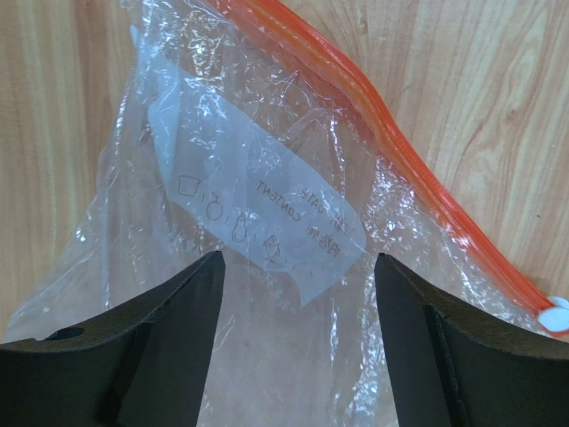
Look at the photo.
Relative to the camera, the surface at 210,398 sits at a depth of 0.24 m.
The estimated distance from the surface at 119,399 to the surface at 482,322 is 0.08 m.
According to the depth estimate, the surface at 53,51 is 0.18 m from the camera.
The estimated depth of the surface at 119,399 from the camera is 0.07 m.
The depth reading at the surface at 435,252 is 0.19 m.
